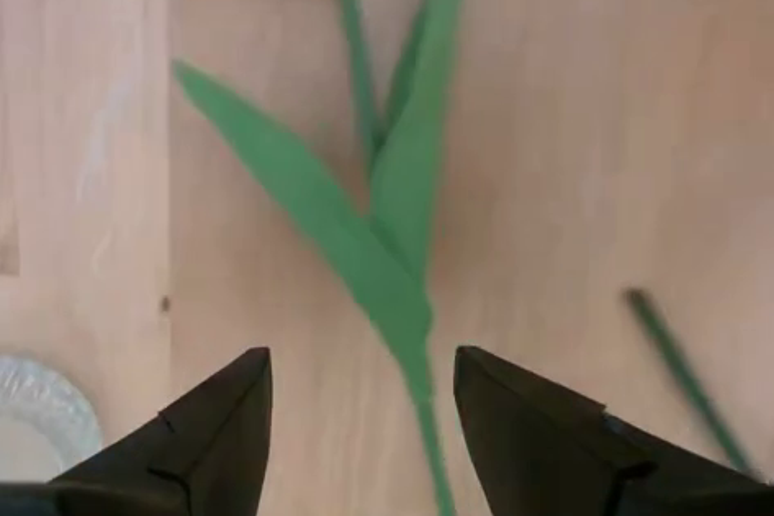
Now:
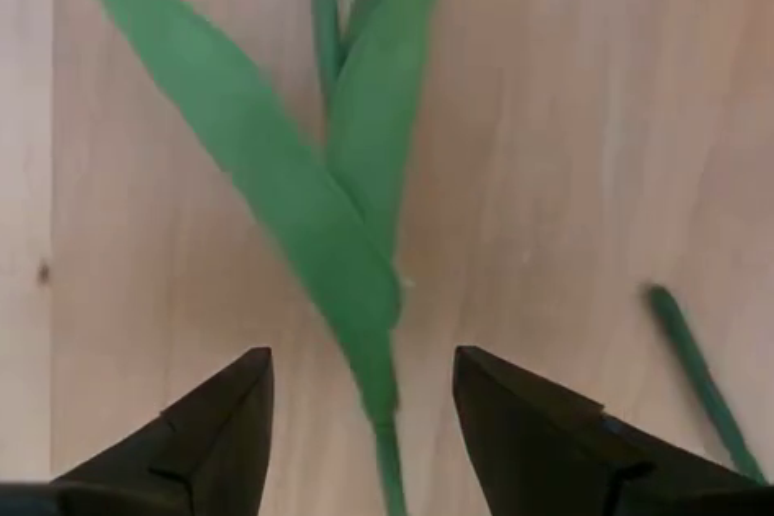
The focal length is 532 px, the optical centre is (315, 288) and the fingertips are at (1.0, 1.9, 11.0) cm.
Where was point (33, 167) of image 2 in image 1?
[155, 229]
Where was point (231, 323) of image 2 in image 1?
[306, 336]
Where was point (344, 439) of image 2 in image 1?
[394, 418]
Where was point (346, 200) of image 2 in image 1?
[381, 247]
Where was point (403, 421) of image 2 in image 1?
[439, 403]
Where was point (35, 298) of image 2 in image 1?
[158, 323]
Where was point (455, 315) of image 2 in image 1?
[478, 319]
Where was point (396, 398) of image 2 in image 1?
[433, 385]
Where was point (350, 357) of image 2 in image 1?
[397, 356]
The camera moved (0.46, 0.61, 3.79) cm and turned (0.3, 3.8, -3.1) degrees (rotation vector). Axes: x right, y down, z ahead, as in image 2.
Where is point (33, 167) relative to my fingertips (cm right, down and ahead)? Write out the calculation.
In image 1: (155, 229)
Lens distortion: small
With the camera's turn undone = (155, 229) rotated by (-0.3, -3.8, 3.1) degrees = (119, 221)
Parallax in x = 119 - 33 = 86 px
Pixels from centre = 119 - 315 = -196 px
Depth = (focal length × move right - pixels from centre × move ahead) / parallax = (532 × 0.46 - (-196) × 3.79) / 86 = (244.72 - (-742.84)) / 86 = 987.56 / 86 = 11.5 cm
Right of the camera = (x - centre x) × depth / focal length = (33 - 315) × 11.5 / 532 = -6.1 cm
Down from the camera = (y - centre y) × depth / focal length = (167 - 288) × 11.5 / 532 = -2.6 cm
From the fingertips = (right, down, depth) - fingertips = (-6.1, -2.6, 11.5) - (1.0, 1.9, 11.0) = (-7.1, -4.5, 0.5) cm
If I closed now, would that point be between the fingertips? no
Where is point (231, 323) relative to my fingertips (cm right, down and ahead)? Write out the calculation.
In image 1: (306, 336)
Lens distortion: small
With the camera's turn undone = (306, 336) rotated by (-0.3, -3.8, 3.1) degrees = (268, 337)
Parallax in x = 268 - 231 = 37 px
Pixels from centre = 268 - 315 = -47 px
Depth = (focal length × move right - pixels from centre × move ahead) / parallax = (532 × 0.46 - (-47) × 3.79) / 37 = (244.72 - (-178.13)) / 37 = 422.85 / 37 = 11.4 cm
Right of the camera = (x - centre x) × depth / focal length = (231 - 315) × 11.4 / 532 = -1.8 cm
Down from the camera = (y - centre y) × depth / focal length = (323 - 288) × 11.4 / 532 = 0.8 cm
From the fingertips = (right, down, depth) - fingertips = (-1.8, 0.8, 11.4) - (1.0, 1.9, 11.0) = (-2.8, -1.1, 0.4) cm
If I closed now, would that point be between the fingertips? maybe
